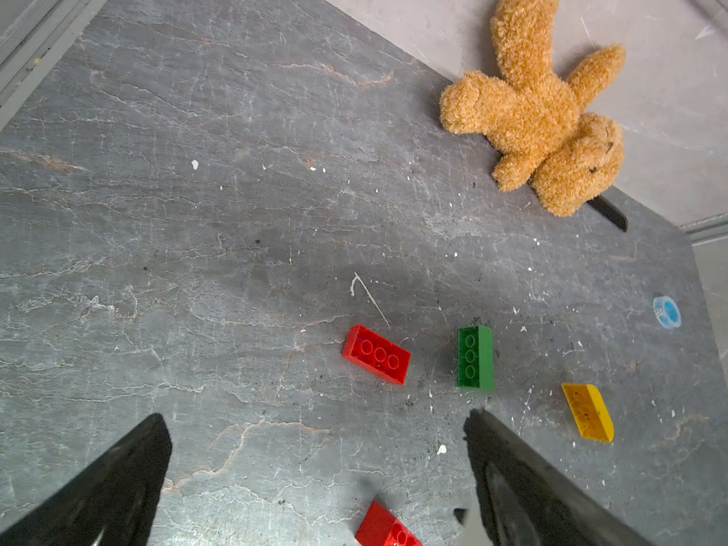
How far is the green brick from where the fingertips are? About 31.2 cm from the green brick.
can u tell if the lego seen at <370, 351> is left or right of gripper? I'm going with right.
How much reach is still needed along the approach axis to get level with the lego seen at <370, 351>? Around 16.7 cm forward.
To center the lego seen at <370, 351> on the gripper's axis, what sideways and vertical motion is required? It's 5.1 cm right and 12.1 cm down in the gripper's frame.
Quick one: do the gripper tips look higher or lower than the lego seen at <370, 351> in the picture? The gripper tips are lower in the picture.
